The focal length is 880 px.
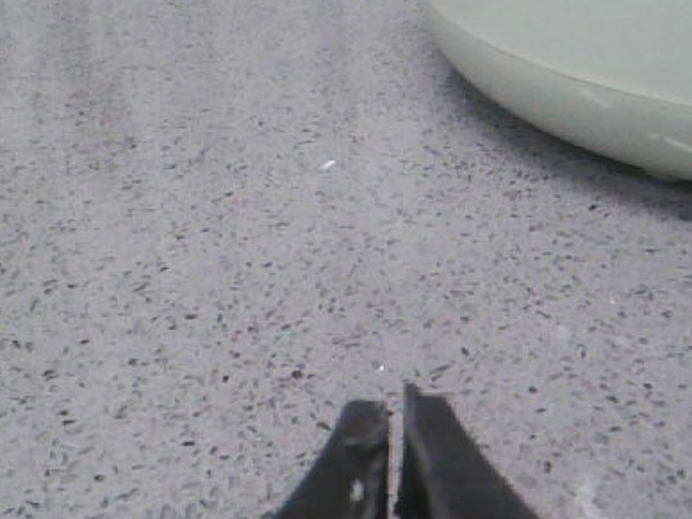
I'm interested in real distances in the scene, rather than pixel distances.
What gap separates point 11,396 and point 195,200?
0.086 m

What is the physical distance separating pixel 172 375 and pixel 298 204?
7.7 centimetres

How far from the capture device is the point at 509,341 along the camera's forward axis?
20.4 cm

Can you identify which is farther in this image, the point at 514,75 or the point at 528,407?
the point at 514,75

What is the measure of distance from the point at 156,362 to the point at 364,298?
0.052 metres

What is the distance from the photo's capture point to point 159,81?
0.337 meters

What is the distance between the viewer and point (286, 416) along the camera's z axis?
18.8 centimetres

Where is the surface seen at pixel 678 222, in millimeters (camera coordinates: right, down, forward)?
(93, -10, 242)

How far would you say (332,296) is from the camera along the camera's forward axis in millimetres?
221

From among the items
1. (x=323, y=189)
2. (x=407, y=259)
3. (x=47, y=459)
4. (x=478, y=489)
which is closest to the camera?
(x=478, y=489)

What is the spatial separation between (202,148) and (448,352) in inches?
4.96

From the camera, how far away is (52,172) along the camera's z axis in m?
0.280

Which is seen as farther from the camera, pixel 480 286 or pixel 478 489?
pixel 480 286

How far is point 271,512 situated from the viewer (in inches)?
6.59

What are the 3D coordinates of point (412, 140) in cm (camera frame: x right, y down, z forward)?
(2.2, -4.0, 28.9)

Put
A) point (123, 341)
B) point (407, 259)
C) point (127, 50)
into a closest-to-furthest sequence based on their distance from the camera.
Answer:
point (123, 341) → point (407, 259) → point (127, 50)

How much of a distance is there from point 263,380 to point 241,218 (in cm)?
6.9

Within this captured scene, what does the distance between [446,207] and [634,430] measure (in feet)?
0.310

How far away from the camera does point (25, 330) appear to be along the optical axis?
0.705ft

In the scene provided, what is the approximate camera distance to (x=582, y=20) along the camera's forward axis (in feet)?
0.719

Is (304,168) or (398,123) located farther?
(398,123)

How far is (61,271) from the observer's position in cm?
23.4

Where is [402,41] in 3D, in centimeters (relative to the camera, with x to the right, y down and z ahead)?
(2.3, -9.0, 36.2)
